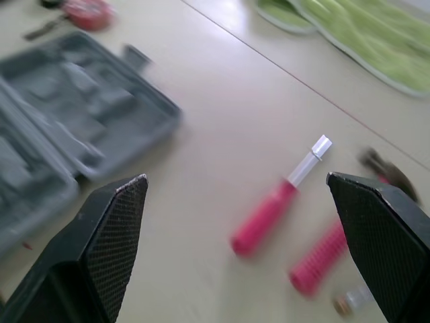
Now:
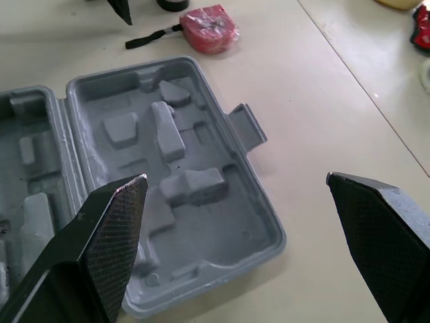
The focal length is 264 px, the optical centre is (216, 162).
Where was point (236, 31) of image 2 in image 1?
[111, 8]
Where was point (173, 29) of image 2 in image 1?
[60, 19]
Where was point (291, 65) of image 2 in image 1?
[161, 22]
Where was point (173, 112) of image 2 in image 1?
[80, 67]
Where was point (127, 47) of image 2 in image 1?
[27, 40]
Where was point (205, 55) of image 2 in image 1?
[93, 31]
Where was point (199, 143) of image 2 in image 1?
[107, 82]
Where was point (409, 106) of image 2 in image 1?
[251, 27]
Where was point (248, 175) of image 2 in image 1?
[147, 87]
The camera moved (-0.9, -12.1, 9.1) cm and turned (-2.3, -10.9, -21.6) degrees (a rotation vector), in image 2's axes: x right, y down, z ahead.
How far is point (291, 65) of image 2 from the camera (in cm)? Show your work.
Same point in image 1: (161, 22)
Lens distortion: small
With the camera's turn undone = (161, 22) rotated by (2.3, 10.9, 21.6) degrees = (268, 7)
Parallax in y = 7 − 65 = -58 px
Pixels from centre = 7 − 162 = -155 px
Depth = (focal length × move down − pixels from centre × move ahead) ÷ parallax = (264 × (-12.1) − (-155) × 9.1) ÷ (-58) = (-3194.4 − (-1410.5)) ÷ (-58) = -1783.9 ÷ (-58) = 30.8 cm
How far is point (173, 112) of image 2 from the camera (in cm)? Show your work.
Same point in image 1: (80, 67)
Lens distortion: small
With the camera's turn undone = (80, 67) rotated by (2.3, 10.9, 21.6) degrees = (179, 29)
Parallax in y = 29 − 112 = -83 px
Pixels from centre = 29 − 162 = -133 px
Depth = (focal length × move down − pixels from centre × move ahead) ÷ parallax = (264 × (-12.1) − (-133) × 9.1) ÷ (-83) = (-3194.4 − (-1210.3)) ÷ (-83) = -1984.1 ÷ (-83) = 23.9 cm
